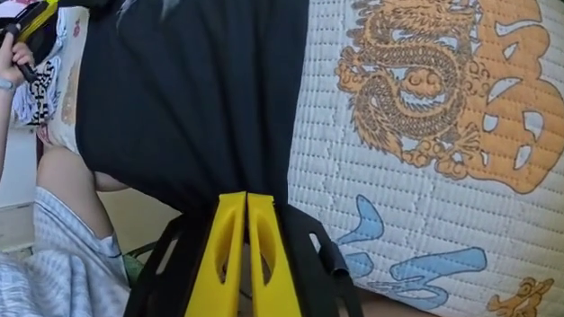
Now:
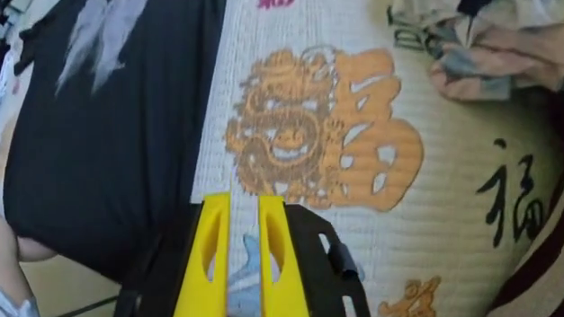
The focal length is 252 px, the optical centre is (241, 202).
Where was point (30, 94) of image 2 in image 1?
[91, 34]
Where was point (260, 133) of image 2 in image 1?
[384, 70]
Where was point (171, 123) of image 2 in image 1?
[265, 51]
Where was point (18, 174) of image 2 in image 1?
[89, 115]
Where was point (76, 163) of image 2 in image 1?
[150, 101]
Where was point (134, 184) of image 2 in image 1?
[221, 124]
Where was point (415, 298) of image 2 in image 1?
[525, 297]
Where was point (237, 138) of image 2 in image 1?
[353, 74]
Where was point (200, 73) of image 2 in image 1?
out of view
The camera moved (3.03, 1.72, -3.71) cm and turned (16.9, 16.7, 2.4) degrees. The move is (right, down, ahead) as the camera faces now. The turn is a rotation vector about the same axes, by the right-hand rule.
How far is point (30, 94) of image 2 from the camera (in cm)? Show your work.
Same point in image 1: (91, 34)
Lens distortion: too large to triangulate
Depth ≈ 37.7 cm
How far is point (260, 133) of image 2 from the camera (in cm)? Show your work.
Same point in image 1: (384, 70)
Lens distortion: too large to triangulate
Depth ≈ 22.3 cm
